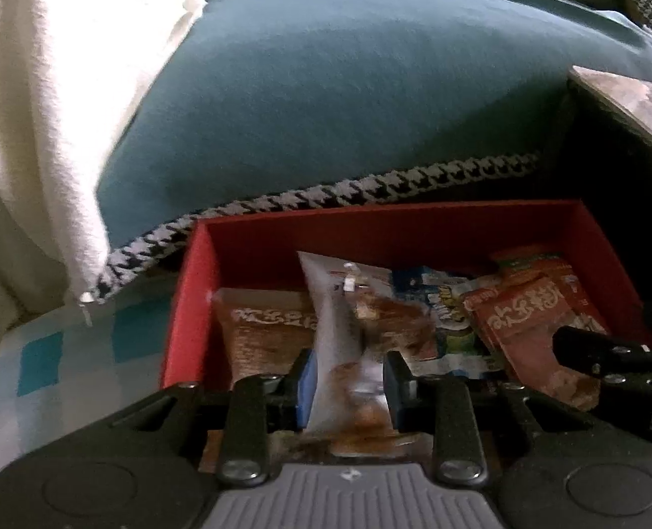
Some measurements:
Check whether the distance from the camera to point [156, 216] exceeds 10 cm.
Yep.
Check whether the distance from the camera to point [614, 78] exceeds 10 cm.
Yep.
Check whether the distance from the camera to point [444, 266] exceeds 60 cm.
Nope.
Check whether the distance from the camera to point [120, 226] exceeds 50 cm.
Nope.
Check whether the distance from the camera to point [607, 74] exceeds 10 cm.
Yep.
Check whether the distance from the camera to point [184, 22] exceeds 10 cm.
Yep.
